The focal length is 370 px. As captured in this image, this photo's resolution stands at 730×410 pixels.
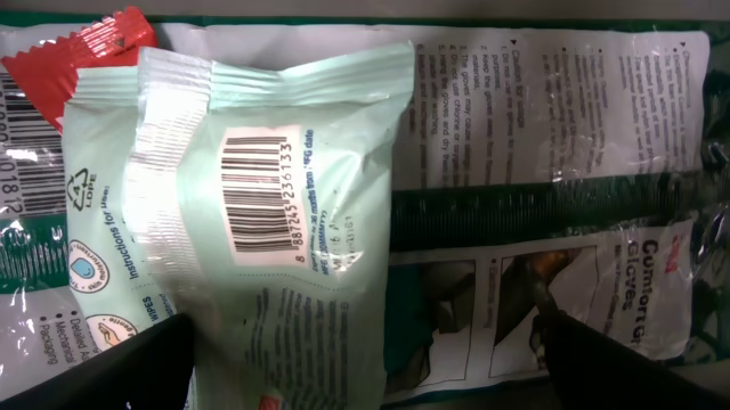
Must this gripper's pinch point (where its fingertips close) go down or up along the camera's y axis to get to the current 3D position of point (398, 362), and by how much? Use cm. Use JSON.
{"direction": "down", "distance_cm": 1.8}

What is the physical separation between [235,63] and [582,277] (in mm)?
137

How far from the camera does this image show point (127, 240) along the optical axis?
0.088 metres

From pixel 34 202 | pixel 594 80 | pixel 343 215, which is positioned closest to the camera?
pixel 343 215

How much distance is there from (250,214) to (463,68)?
0.262ft

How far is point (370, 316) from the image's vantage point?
0.084 m

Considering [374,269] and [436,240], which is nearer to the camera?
[374,269]

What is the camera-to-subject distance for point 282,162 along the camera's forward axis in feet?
0.258

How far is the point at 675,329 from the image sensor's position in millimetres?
148

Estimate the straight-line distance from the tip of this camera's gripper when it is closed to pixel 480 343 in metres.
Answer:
0.054

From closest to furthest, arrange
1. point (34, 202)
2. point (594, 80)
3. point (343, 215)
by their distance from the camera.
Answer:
point (343, 215)
point (34, 202)
point (594, 80)

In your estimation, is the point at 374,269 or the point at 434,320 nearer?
the point at 374,269

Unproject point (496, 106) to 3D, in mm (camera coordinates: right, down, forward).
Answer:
(41, -32, 118)

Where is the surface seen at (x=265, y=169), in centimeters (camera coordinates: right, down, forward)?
(-2.2, -0.8, 7.9)

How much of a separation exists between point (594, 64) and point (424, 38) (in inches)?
2.43

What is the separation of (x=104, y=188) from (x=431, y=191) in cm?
8.8

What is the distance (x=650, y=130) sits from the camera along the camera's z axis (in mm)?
132

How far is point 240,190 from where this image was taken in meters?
0.080

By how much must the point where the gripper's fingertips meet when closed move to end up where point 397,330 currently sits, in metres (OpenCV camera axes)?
(0.011, 0.007, 0.025)

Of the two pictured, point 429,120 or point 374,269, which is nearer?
point 374,269

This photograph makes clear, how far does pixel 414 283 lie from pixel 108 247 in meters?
0.085

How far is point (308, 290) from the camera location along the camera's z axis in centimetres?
8.3

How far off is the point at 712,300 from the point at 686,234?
0.034 meters

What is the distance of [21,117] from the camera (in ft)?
0.322

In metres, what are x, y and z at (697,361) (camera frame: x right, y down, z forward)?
(0.138, 0.066, 0.154)

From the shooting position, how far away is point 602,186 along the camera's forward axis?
12.9 centimetres

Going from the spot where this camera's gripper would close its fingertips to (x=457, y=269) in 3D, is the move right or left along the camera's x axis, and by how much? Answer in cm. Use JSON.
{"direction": "right", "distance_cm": 3.1}
